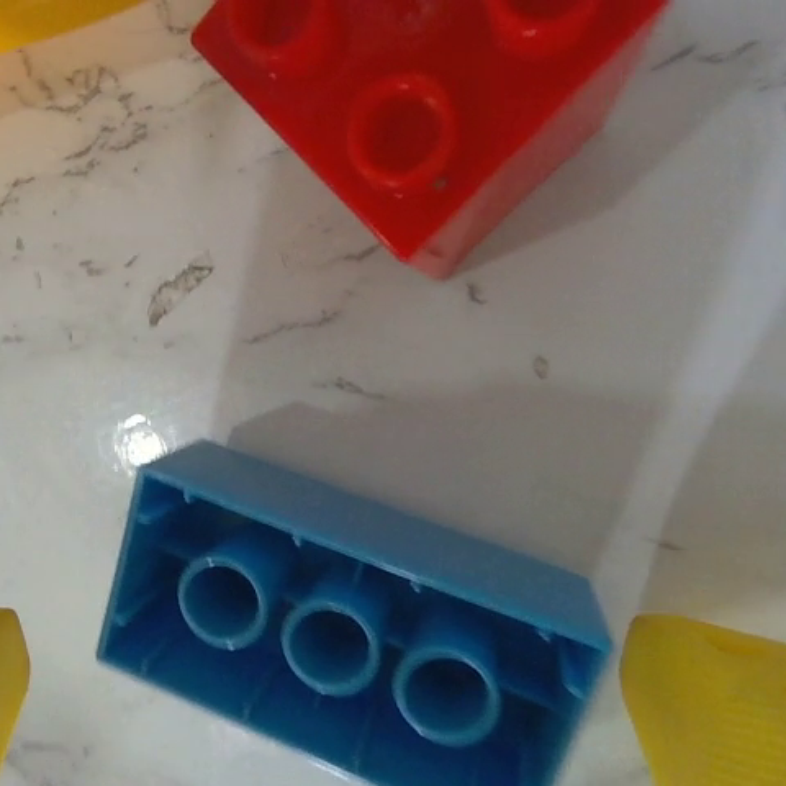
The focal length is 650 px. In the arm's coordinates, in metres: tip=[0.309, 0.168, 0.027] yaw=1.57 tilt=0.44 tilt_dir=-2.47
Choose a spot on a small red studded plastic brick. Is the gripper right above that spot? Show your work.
Small red studded plastic brick: pixel (431, 110)
Going straight down, the gripper lands at: (324, 647)
Offset right in the image ≈ 0.018 m
Offset up in the image ≈ 0.064 m
Image right, in the arm's axes = (cos(yaw), sin(yaw)) = (cos(1.57), sin(1.57)) = (0.001, 1.000)
Image up, in the arm's axes = (-sin(yaw), cos(yaw)) = (-1.000, 0.001)
Move = offset right · image right + offset up · image up = 0.018 · (0.001, 1.000) + 0.064 · (-1.000, 0.001) = (-0.064, 0.018) m
Goal = tip + move = (0.309, 0.168) + (-0.064, 0.018) = (0.245, 0.186) m
Distance to move = √((-0.064)² + 0.018²) = 0.066 m
Lined up (within 0.02 m)? 0.066 ≥ 0.02, so no
